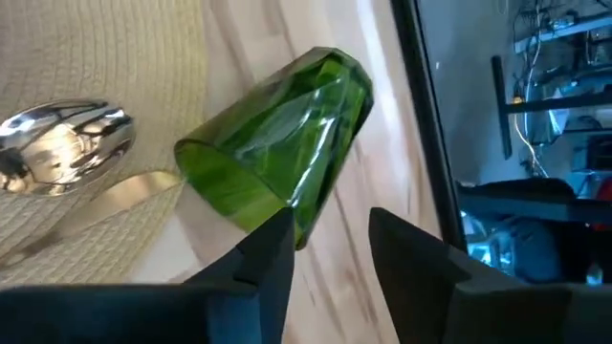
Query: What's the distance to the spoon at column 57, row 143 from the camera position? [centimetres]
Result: 13.7
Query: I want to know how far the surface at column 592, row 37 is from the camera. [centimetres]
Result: 284.4
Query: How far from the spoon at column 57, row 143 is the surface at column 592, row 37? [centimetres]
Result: 403.4
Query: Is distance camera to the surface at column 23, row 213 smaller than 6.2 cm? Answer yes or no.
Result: no
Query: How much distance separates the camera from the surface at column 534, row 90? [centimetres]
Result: 250.6
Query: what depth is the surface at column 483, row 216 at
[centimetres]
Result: 125.0
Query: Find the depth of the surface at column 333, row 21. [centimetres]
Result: 26.1
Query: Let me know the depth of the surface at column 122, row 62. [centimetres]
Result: 16.5
